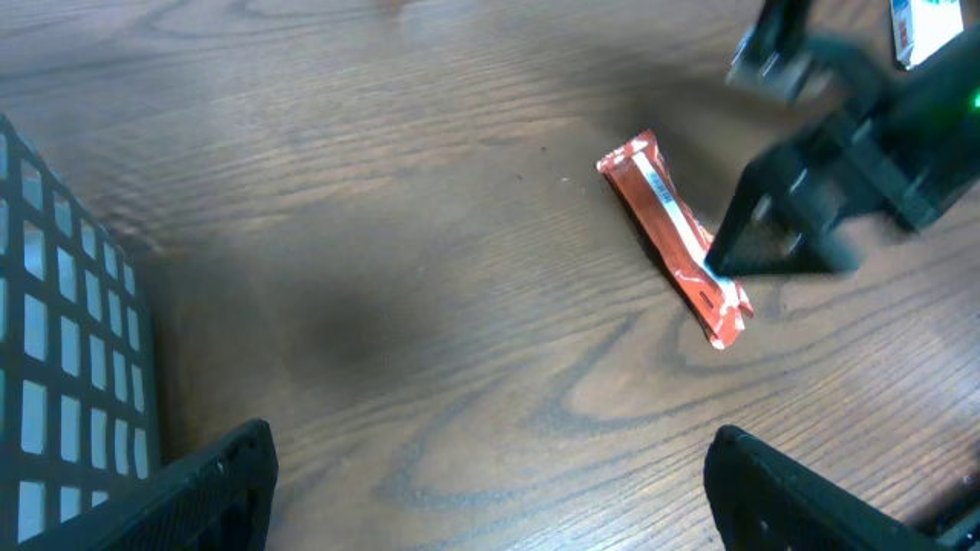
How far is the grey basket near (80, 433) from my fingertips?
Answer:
roughly 20.3 cm
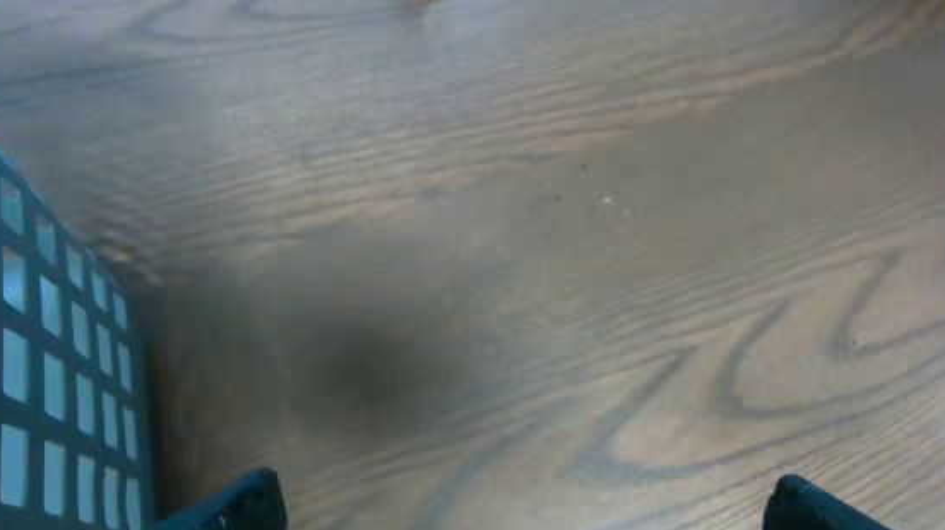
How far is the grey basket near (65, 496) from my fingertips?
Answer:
roughly 20.0 cm
